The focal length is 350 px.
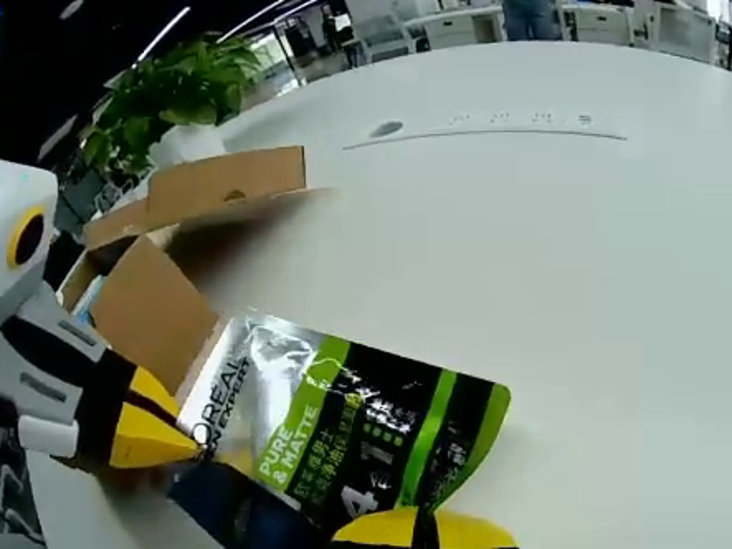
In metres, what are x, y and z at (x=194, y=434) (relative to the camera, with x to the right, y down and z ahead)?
(-0.095, 0.078, 0.155)

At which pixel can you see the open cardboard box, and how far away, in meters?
(192, 202), 0.219 meters

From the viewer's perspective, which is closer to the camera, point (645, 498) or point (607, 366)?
point (645, 498)

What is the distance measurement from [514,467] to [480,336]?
0.062 m

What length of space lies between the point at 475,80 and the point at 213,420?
1.703 ft

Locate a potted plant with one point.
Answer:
(175, 86)

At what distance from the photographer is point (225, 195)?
24.3 cm

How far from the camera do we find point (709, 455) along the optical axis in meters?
0.068

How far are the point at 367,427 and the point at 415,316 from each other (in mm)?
64

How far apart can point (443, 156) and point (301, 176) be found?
0.125 metres

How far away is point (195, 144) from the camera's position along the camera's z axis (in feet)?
1.975

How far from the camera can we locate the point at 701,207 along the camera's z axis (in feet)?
0.483

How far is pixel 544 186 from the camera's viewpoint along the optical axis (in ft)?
0.692

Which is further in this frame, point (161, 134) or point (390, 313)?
point (161, 134)

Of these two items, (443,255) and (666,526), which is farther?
(443,255)

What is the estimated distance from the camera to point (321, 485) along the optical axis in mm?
124

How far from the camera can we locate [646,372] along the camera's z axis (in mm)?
104

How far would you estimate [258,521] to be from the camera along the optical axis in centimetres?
12.2

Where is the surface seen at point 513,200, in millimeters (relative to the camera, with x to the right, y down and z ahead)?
(93, -51, 210)
